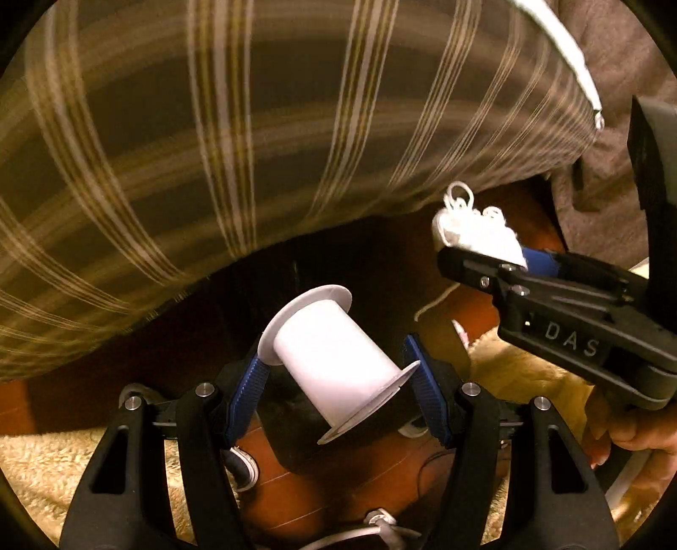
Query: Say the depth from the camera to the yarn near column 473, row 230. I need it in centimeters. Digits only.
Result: 12.5
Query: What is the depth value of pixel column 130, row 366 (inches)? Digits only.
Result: 12.1
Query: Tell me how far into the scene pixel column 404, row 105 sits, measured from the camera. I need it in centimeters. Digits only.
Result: 8.1
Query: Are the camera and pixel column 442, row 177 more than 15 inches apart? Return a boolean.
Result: false
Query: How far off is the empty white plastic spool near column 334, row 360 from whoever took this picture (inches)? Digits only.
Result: 3.4
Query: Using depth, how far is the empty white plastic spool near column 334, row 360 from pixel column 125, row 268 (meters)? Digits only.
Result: 0.092
